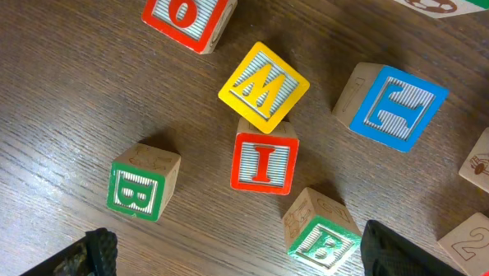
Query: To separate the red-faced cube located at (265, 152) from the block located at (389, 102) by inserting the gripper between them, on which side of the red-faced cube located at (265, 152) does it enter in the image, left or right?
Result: right
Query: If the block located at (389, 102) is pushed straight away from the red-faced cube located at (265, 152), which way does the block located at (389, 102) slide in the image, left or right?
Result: right
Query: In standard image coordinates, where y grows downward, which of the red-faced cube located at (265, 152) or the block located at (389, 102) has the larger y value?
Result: the red-faced cube
